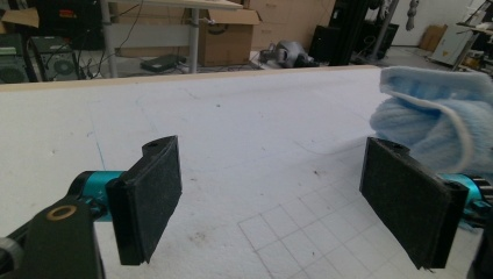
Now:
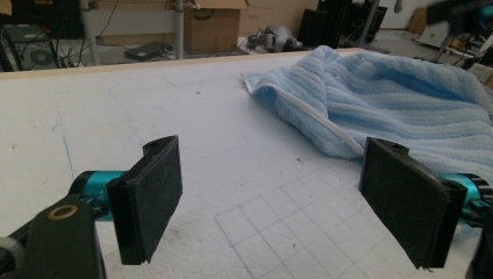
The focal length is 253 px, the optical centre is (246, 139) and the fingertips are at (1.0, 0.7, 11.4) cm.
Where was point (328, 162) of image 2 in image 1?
[344, 175]
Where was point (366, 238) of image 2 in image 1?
[383, 251]
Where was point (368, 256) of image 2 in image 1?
[384, 267]
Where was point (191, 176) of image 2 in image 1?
[214, 184]
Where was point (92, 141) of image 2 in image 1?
[123, 148]
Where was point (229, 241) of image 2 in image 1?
[252, 246]
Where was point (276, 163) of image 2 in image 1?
[294, 175]
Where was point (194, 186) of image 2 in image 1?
[218, 194]
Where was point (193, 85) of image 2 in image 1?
[213, 98]
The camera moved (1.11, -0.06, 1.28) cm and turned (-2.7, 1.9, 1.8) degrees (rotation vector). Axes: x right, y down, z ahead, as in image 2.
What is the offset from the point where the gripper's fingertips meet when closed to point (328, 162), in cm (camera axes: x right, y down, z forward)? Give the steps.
Same point in image 1: (344, 175)
Lens distortion: small
With the camera's turn undone = (344, 175) rotated by (2.7, -1.9, -1.8) degrees = (335, 160)
Parallax in x = 335 - 328 = 7 px, too small to triangulate
Depth by eye ≈ 23.7 cm
Right of the camera = (x - centre x) · depth / focal length = (328 - 246) · 23.7 / 253 = 7.7 cm
Down from the camera = (y - centre y) · depth / focal length = (162 - 139) · 23.7 / 253 = 2.2 cm
Offset = (right, down, depth) - fingertips = (7.7, 2.2, 23.7) - (1.0, 0.7, 11.4) = (6.7, 1.5, 12.3) cm
Is that point where the fingertips would close? no
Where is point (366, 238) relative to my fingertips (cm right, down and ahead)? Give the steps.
Same point in image 1: (383, 251)
Lens distortion: small
With the camera's turn undone = (383, 251) rotated by (2.7, -1.9, -1.8) degrees = (373, 231)
Parallax in x = 373 - 366 = 7 px, too small to triangulate
Depth by eye ≈ 17.2 cm
Right of the camera = (x - centre x) · depth / focal length = (366 - 246) · 17.2 / 253 = 8.2 cm
Down from the camera = (y - centre y) · depth / focal length = (238 - 139) · 17.2 / 253 = 6.7 cm
Offset = (right, down, depth) - fingertips = (8.2, 6.7, 17.2) - (1.0, 0.7, 11.4) = (7.2, 6.0, 5.8) cm
Is that point where the fingertips would close? no
